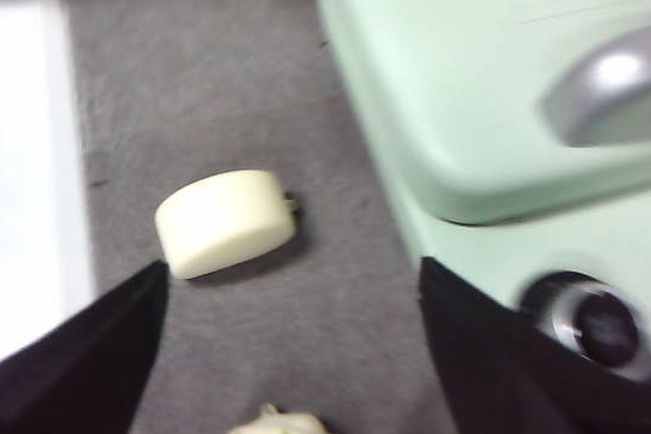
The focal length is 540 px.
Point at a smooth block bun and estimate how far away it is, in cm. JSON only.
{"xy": [226, 220], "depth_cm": 24.3}
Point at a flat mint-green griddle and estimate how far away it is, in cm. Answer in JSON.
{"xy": [475, 42], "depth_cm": 22.4}
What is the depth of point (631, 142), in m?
0.20
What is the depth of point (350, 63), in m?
0.26
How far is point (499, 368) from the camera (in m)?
0.08
